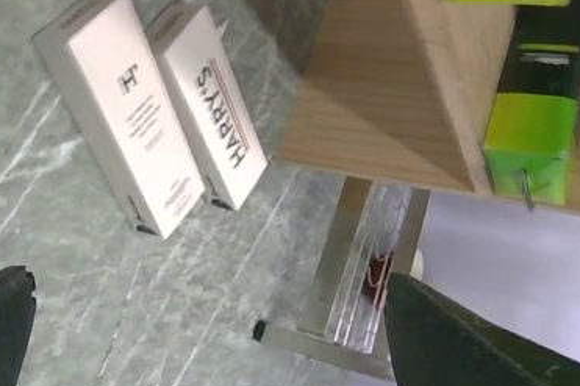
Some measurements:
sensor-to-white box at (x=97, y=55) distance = 359 mm
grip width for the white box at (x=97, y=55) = 61 mm
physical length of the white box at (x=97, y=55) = 166 mm
